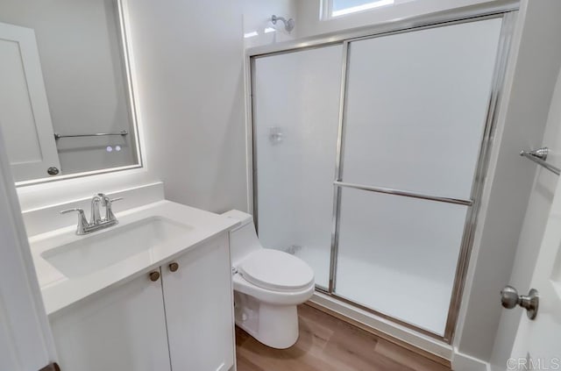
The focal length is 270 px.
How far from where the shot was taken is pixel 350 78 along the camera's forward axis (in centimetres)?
192

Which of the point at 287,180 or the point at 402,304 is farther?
the point at 287,180

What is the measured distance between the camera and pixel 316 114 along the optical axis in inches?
97.7

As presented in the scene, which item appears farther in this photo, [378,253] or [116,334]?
[378,253]

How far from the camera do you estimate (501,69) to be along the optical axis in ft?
3.98

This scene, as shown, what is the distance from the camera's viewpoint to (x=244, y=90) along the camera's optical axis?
1.93m

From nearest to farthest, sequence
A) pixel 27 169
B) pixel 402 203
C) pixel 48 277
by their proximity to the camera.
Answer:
pixel 48 277, pixel 27 169, pixel 402 203

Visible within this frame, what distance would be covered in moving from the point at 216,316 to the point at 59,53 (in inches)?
49.3

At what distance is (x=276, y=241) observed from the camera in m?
2.50

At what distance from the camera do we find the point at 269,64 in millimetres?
2029

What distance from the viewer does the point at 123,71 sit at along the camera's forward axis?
4.18 ft

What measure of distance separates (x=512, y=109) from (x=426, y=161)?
3.53 ft

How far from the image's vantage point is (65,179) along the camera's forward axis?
3.72 ft

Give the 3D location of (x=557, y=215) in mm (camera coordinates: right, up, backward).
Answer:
(519, -56, -507)

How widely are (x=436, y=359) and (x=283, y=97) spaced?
212 centimetres

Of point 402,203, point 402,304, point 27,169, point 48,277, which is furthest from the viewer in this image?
point 402,203

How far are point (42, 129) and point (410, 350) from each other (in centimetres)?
215

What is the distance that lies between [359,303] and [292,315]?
0.54 m

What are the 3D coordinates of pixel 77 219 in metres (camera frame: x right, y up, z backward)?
(-0.84, -0.14, -1.13)

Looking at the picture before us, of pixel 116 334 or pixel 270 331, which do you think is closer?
pixel 116 334

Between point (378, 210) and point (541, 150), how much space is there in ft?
4.70

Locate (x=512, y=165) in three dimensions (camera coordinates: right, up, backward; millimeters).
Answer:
(983, 85, -1149)

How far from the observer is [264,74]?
6.69ft
